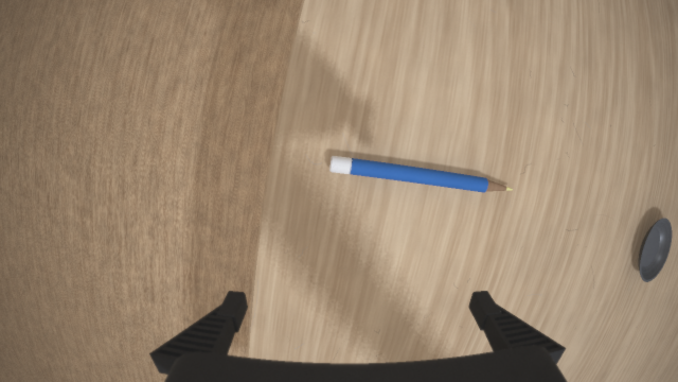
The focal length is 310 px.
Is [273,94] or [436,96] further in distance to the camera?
[273,94]

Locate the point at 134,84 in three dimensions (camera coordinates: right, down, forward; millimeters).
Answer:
(-871, -452, 1059)

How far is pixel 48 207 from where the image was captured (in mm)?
1137

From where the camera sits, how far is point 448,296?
240 mm

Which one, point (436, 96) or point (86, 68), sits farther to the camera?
point (86, 68)

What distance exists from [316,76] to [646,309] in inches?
20.29

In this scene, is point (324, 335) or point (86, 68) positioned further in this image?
point (86, 68)

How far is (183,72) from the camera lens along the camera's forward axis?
105.9 centimetres

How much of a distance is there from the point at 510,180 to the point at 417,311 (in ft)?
0.434

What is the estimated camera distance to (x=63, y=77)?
1035mm

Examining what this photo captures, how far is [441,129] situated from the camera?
0.218 m

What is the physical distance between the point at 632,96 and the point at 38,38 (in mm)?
2268

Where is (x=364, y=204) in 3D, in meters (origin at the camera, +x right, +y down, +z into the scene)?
(0.019, 0.010, 0.226)

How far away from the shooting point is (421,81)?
212mm

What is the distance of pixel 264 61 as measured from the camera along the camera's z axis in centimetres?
106.1

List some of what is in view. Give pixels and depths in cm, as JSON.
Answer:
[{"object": "marker", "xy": [413, 174], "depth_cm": 21.2}, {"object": "bowl", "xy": [655, 249], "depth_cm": 23.7}]

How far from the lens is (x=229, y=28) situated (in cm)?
103.6

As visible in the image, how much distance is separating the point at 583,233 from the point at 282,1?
3.913 feet
